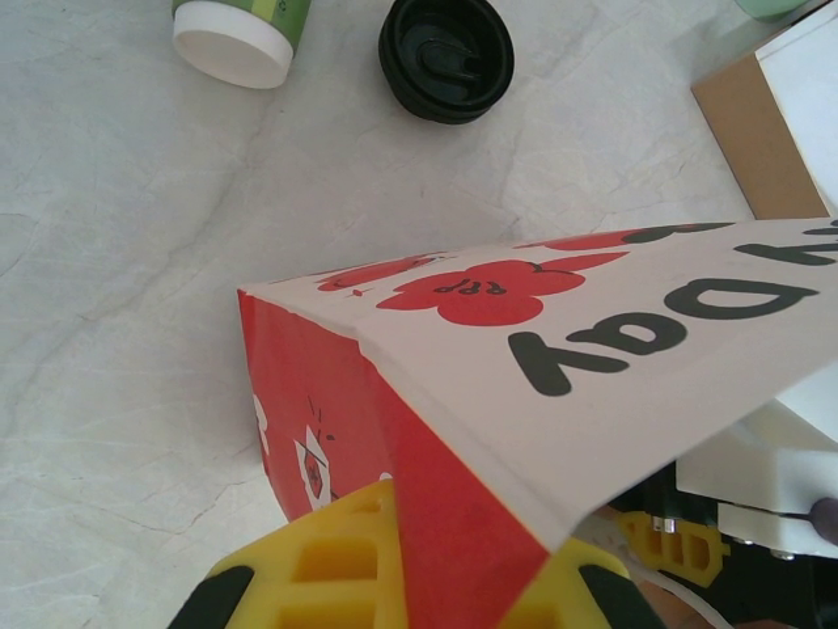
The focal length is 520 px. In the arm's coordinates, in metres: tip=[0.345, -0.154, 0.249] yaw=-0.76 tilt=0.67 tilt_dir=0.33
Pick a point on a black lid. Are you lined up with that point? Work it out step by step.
Black lid: pixel (447, 55)
Where the gripper would land if it went straight down: (279, 422)
Error right in the picture ≈ 0.102 m
Error up in the picture ≈ 0.243 m
Picture right, in the arm's axes = (cos(yaw), sin(yaw)) = (cos(-0.76), sin(-0.76)) = (0.725, -0.689)
Picture up, in the arm's axes = (-sin(yaw), cos(yaw)) = (0.689, 0.725)
Move = error right · picture right + error up · picture up = 0.102 · (0.725, -0.689) + 0.243 · (0.689, 0.725) = (0.241, 0.106) m
Target = tip + move = (0.345, -0.154) + (0.241, 0.106) = (0.586, -0.048) m
Length of the move = √(0.241² + 0.106²) = 0.263 m
Lined up (within 0.02 m)? 0.263 ≥ 0.02, so no
